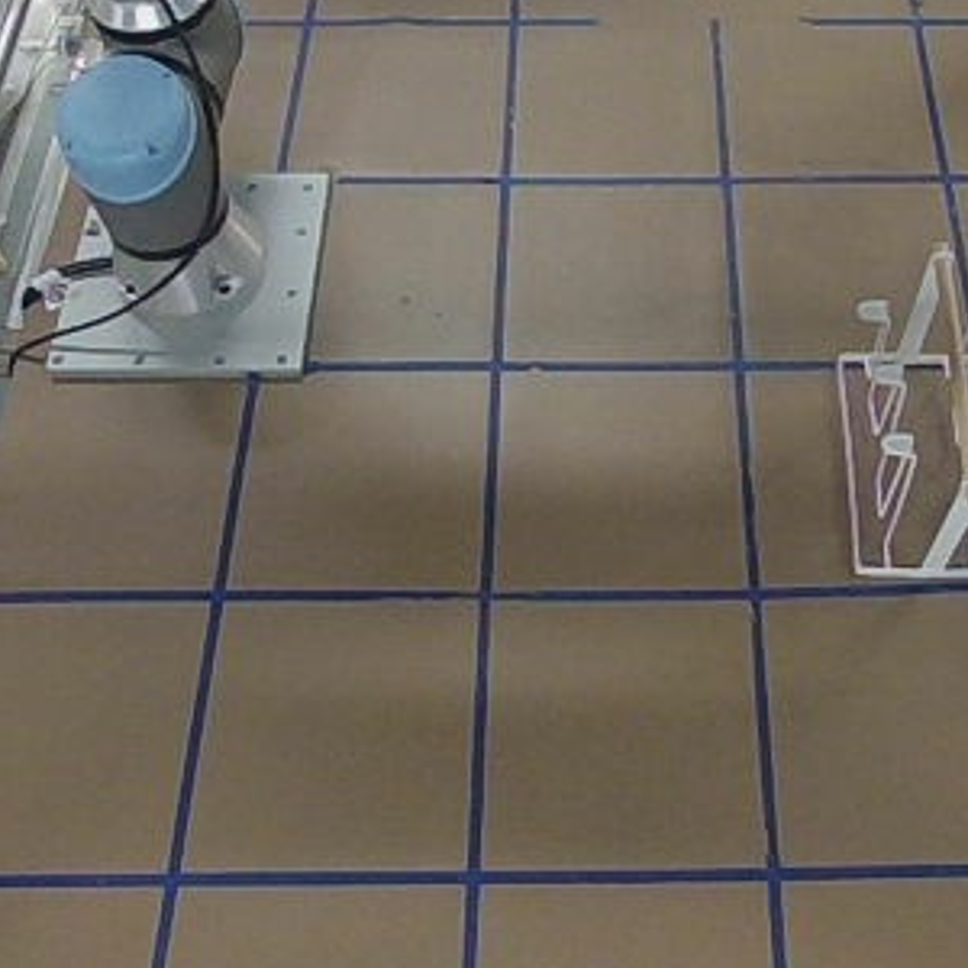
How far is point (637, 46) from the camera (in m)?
1.40
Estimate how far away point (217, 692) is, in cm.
102.1
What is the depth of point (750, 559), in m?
1.08
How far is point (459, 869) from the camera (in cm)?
94.7
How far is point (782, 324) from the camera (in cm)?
120.3
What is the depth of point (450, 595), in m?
1.06
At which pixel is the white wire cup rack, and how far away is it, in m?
(927, 479), 1.115 m
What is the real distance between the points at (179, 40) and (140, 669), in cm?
56.2
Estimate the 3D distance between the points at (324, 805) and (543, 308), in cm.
52.0
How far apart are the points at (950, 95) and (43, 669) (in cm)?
110.1
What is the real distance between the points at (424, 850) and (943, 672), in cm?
45.9
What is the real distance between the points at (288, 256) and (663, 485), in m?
0.46
